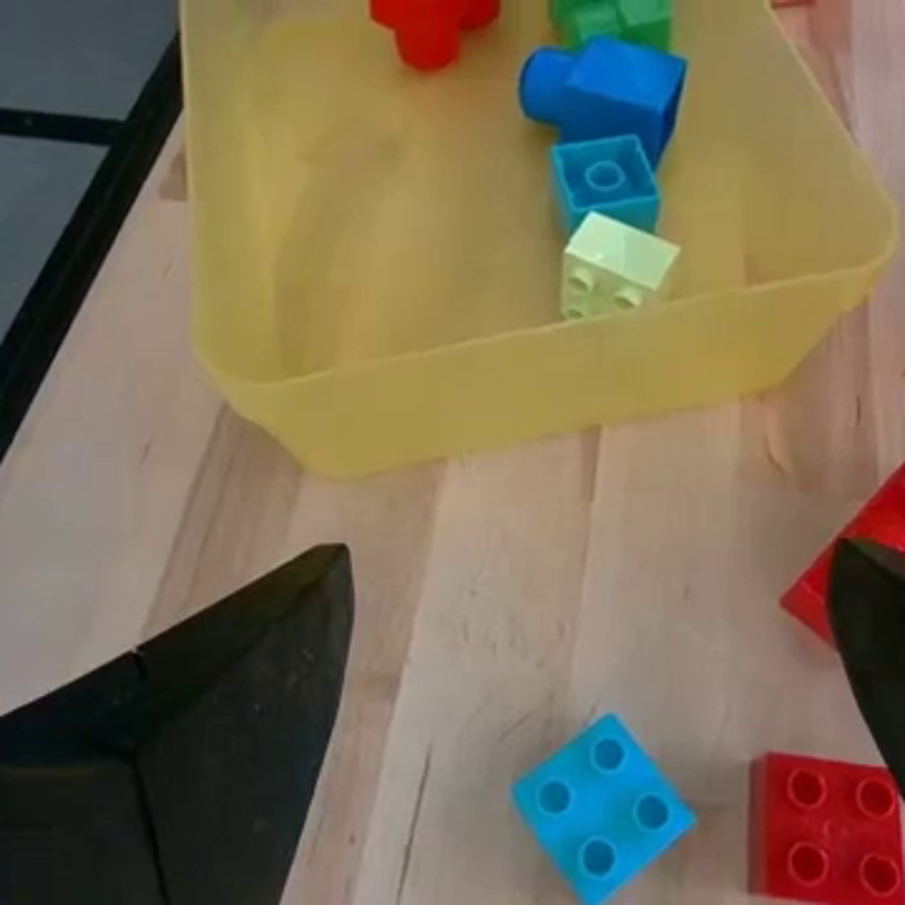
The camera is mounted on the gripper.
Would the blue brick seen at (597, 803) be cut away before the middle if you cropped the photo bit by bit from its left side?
no

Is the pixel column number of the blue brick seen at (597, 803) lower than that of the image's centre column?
no

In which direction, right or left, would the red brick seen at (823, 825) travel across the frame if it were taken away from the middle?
right

